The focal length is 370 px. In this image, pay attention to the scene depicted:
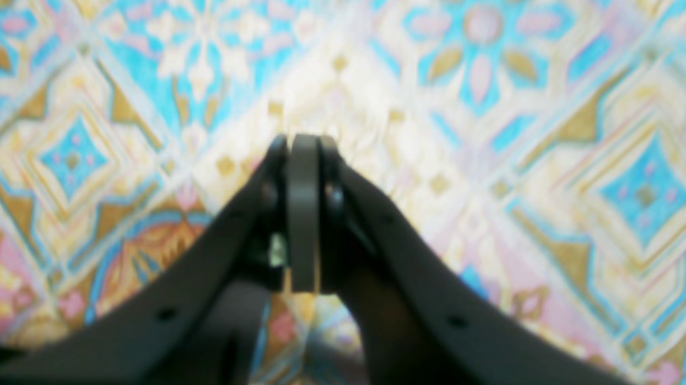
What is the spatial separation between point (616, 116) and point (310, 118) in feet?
0.40

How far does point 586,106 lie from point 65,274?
23.8cm

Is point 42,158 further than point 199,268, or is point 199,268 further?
point 42,158

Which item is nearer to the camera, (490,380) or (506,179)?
(490,380)

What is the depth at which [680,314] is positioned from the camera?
0.15 meters

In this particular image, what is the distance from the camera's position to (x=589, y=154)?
0.15 meters

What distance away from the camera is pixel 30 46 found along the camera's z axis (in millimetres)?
167

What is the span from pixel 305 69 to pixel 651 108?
13.7cm

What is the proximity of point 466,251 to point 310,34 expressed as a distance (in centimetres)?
11.3

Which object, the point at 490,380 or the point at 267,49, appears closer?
the point at 490,380

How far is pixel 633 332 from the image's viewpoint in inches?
5.97

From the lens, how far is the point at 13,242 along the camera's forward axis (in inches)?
6.53

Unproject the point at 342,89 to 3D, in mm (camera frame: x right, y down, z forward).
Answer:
(-1, -45, 159)

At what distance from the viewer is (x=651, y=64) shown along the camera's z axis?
15.2 cm

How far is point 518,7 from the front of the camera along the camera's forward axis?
0.511 feet

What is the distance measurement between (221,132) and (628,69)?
0.547 ft

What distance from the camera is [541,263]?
154 mm

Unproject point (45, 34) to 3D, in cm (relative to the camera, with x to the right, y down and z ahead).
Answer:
(-14.7, -7.8, 16.7)

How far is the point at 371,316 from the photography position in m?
0.08

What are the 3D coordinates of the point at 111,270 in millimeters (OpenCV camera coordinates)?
(-107, 36, 162)

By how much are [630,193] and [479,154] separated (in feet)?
0.19
